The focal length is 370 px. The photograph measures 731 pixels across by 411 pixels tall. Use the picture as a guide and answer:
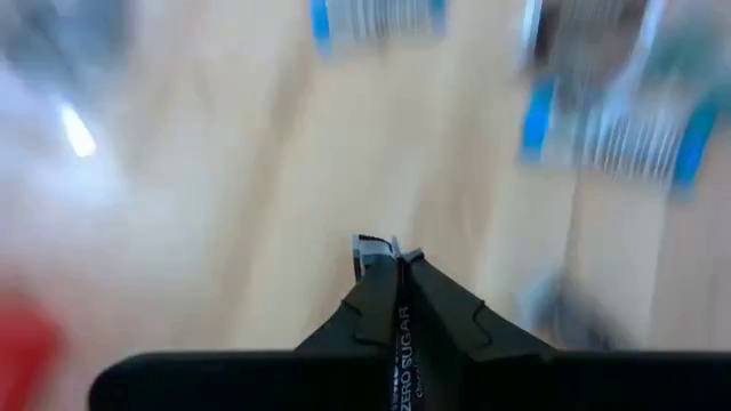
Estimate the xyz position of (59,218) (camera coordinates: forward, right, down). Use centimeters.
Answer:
(26.1, -22.1, 0.7)

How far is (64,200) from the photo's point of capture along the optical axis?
264 millimetres

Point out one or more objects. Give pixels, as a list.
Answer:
- dark wrapped candy (400, 343)

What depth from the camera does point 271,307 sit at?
224mm

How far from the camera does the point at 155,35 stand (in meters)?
0.285

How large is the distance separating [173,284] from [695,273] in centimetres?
30.2

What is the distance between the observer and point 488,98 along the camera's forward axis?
233 millimetres

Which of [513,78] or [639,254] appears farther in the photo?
[513,78]

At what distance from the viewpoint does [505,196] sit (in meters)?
0.218

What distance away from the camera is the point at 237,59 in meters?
0.268

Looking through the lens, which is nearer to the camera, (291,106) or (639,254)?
(639,254)

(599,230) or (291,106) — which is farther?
(291,106)

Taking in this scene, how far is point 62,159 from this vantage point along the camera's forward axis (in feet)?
0.894

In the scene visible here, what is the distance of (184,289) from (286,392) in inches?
9.08

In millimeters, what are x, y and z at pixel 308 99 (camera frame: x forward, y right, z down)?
(252, -41, -74)

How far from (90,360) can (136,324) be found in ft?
0.121

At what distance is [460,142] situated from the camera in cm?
22.9

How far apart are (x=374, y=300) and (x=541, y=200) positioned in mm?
172
